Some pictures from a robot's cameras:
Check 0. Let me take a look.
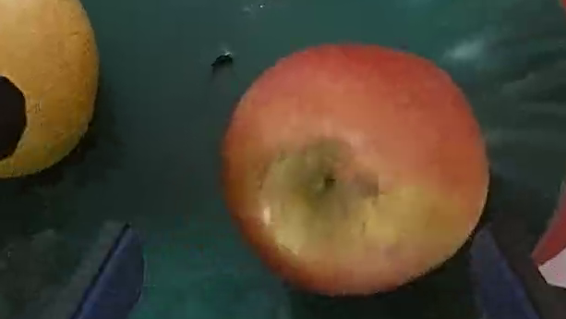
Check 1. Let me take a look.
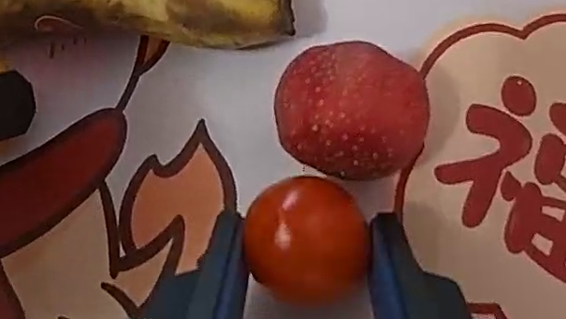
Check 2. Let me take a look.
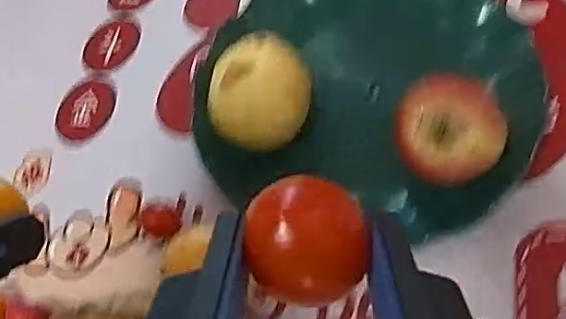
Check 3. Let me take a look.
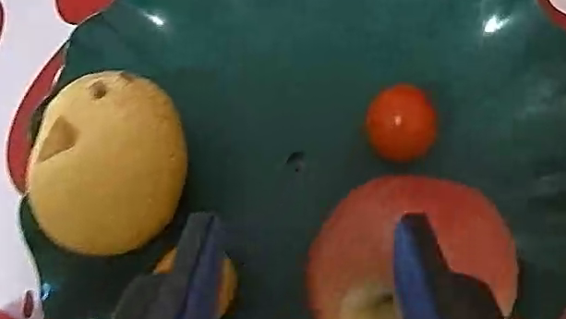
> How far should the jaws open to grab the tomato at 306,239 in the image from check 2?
1.0 in
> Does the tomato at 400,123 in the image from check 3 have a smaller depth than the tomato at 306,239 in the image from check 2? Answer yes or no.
No
